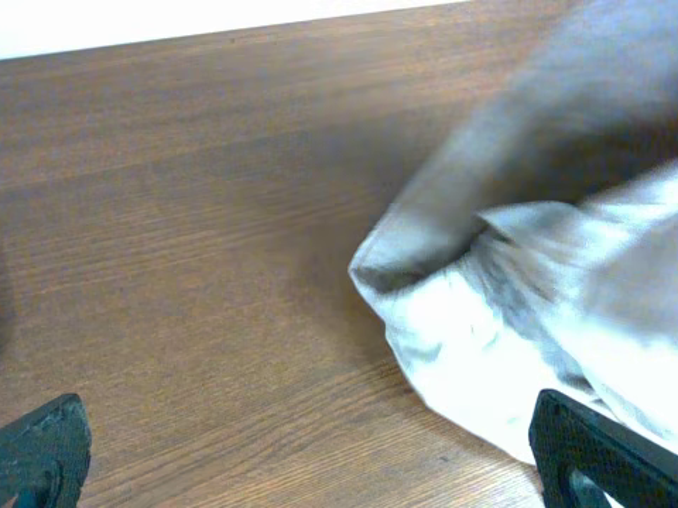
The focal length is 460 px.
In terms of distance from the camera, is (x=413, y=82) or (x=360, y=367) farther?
(x=413, y=82)

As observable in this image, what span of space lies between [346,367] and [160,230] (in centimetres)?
19.3

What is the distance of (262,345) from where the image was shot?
35.9 cm

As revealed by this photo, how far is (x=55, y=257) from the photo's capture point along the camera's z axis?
0.35 m

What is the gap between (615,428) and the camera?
0.08 metres

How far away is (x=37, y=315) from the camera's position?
0.33 meters

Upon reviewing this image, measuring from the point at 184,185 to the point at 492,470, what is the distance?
0.34 m

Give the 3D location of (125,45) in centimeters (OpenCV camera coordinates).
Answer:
(-22.0, -21.4, 45.6)

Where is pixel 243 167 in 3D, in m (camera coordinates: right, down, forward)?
(-0.089, -0.081, 0.423)

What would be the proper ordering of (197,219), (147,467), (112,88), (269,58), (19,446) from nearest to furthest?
(19,446), (147,467), (197,219), (112,88), (269,58)

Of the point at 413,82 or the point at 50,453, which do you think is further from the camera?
the point at 413,82

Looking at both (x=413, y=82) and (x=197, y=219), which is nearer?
(x=197, y=219)

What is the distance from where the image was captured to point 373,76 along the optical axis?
50.4cm

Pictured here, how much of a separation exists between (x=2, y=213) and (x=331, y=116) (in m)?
0.31

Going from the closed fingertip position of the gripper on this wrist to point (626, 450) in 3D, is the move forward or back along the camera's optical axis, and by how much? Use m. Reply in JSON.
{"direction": "back", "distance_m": 0.024}

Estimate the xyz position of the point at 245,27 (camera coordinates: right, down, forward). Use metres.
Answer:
(-0.104, -0.249, 0.498)

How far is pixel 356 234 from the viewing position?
417mm

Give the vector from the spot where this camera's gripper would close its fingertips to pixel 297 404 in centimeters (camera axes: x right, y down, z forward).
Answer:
(-2.6, 8.0, 25.1)

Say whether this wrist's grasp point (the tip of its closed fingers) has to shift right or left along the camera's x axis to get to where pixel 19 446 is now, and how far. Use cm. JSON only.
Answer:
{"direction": "left", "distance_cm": 4.6}

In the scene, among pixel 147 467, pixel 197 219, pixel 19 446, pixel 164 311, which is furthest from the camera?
pixel 197 219

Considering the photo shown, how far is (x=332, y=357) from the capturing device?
0.37 metres

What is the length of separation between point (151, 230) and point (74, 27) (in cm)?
22.5

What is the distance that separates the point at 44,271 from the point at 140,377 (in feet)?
0.38

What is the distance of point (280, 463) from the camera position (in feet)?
1.07

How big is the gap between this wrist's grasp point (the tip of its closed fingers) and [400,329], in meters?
0.25

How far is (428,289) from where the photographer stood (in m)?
0.32

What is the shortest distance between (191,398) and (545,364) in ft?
0.84
